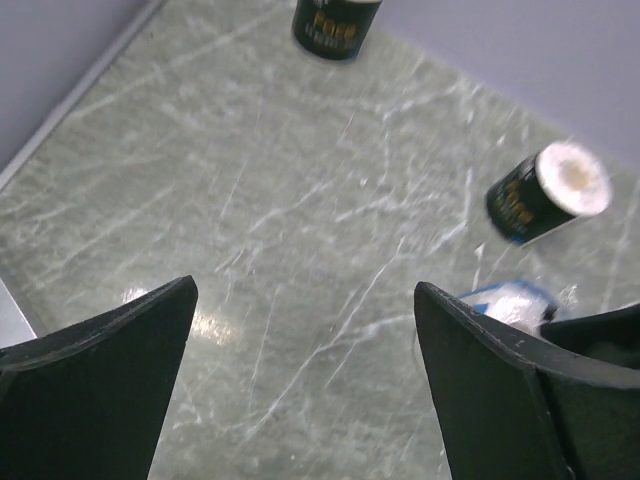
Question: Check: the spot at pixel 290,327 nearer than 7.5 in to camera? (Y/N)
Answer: N

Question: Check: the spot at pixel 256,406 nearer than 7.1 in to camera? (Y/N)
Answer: N

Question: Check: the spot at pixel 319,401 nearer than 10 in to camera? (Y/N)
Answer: N

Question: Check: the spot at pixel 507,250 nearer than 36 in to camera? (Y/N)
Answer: Y

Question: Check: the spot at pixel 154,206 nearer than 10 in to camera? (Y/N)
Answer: N

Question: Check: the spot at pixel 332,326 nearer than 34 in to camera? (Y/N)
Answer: Y

